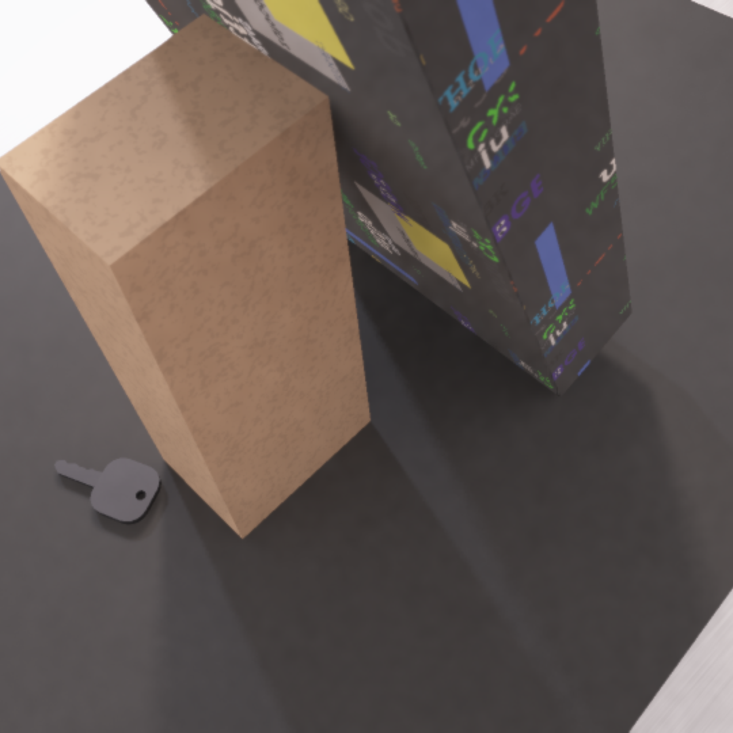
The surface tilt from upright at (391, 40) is 19°.
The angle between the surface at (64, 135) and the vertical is 90°.
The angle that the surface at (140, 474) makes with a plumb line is 90°.
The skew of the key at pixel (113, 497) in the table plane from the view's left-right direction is 22°.
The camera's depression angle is 59°.
